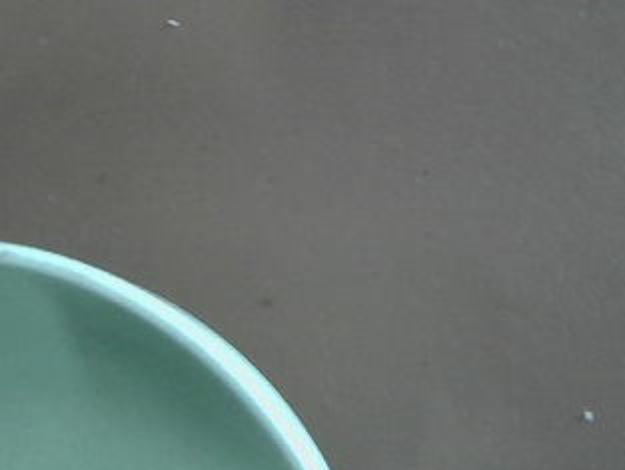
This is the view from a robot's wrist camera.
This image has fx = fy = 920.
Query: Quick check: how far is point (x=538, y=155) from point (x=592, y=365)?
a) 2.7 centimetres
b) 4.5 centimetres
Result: b)
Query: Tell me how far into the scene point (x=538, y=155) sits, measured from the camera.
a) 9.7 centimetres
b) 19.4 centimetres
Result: b)
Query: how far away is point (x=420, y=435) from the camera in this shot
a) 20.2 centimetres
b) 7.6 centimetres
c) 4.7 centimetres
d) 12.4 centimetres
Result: a)
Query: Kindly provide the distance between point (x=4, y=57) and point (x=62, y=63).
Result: 1.4 centimetres
